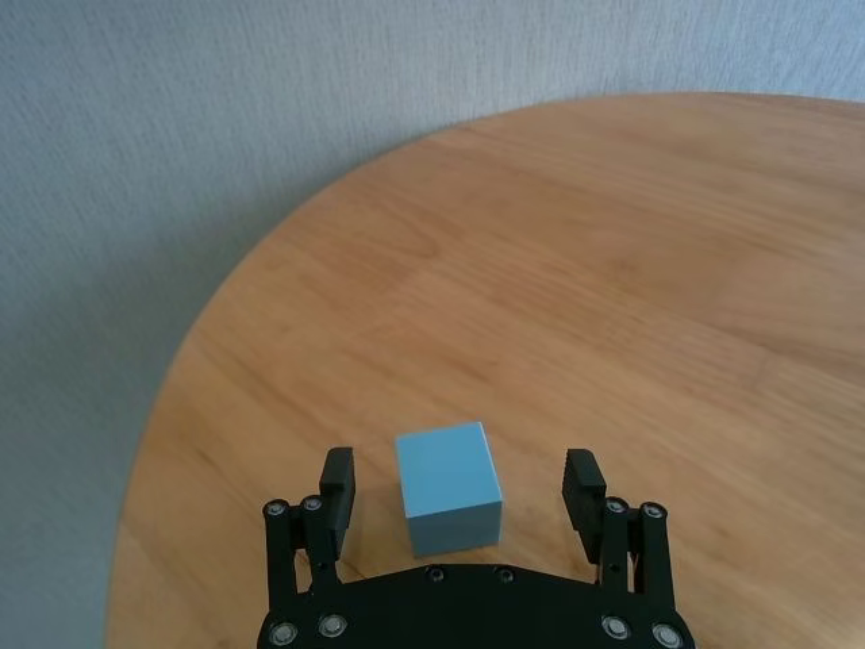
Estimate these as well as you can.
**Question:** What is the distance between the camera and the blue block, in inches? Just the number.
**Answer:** 6

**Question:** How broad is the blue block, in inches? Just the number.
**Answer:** 1

